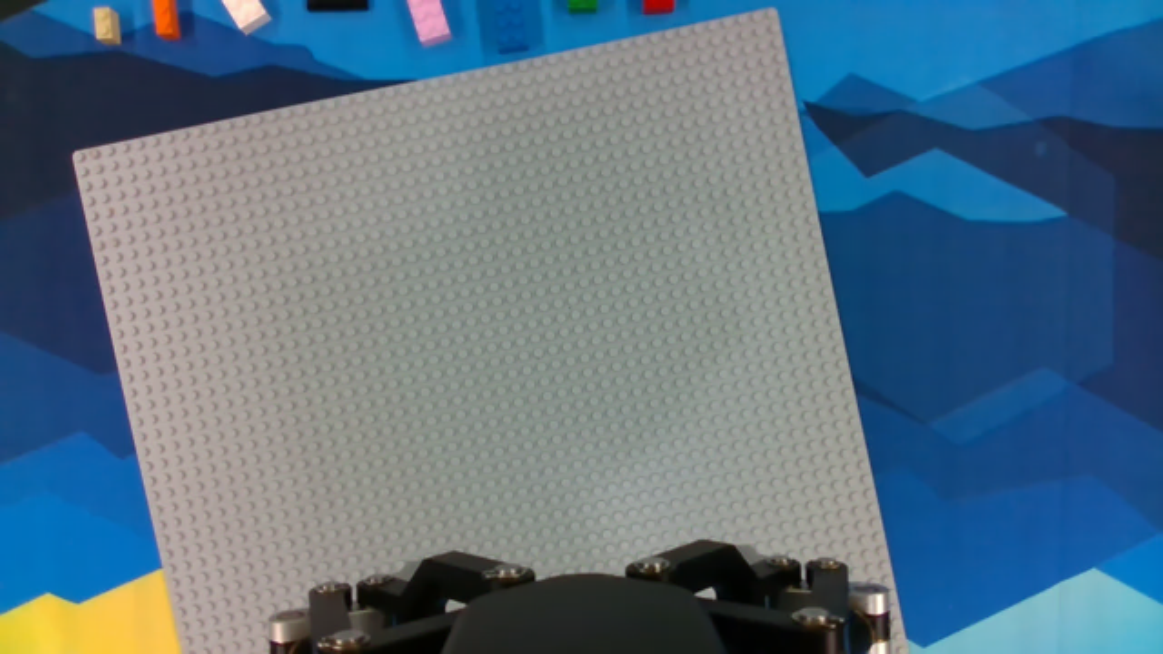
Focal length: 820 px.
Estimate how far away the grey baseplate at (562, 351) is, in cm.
43.7
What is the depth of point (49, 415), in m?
0.437
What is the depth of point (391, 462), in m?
0.438
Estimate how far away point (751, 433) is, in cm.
44.2
